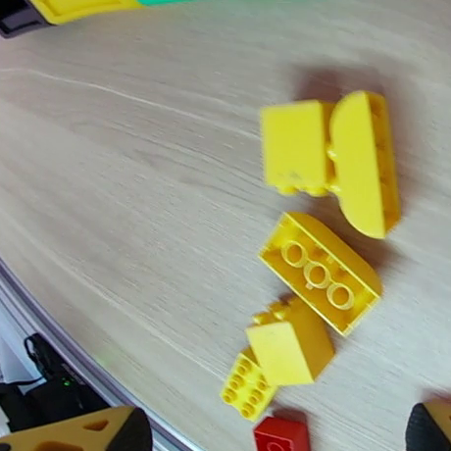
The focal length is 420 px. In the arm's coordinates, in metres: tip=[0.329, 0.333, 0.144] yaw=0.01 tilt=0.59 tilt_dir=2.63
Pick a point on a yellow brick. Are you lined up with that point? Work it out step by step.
Yellow brick: pixel (321, 275)
Going straight down, the gripper lands at: (410, 275)
Gap right in the image ≈ -0.044 m
Gap up in the image ≈ -0.002 m
Image right, in the arm's axes = (cos(yaw), sin(yaw)) = (cos(0.01), sin(0.01)) = (1.000, 0.010)
Image up, in the arm's axes = (-sin(yaw), cos(yaw)) = (-0.010, 1.000)
Move = gap right · image right + gap up · image up = -0.044 · (1.000, 0.010) + (-0.002) · (-0.010, 1.000) = (-0.044, -0.002) m
Target = tip + move = (0.329, 0.333) + (-0.044, -0.002) = (0.285, 0.331) m
Length of the move = √((-0.044)² + (-0.002)²) = 0.044 m
Lined up (within 0.02 m)? 0.044 ≥ 0.02, so no
